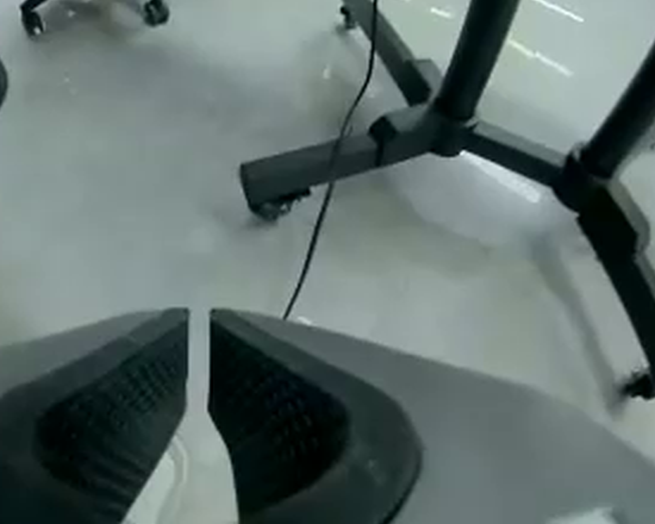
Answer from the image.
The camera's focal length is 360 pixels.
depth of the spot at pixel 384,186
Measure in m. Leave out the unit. 0.533
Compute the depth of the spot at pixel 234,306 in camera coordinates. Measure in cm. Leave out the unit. 42.8
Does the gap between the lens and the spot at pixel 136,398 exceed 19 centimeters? no
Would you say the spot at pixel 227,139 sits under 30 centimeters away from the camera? no
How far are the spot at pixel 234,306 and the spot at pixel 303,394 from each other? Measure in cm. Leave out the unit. 36.5
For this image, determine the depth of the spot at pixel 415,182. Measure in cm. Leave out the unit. 54.4
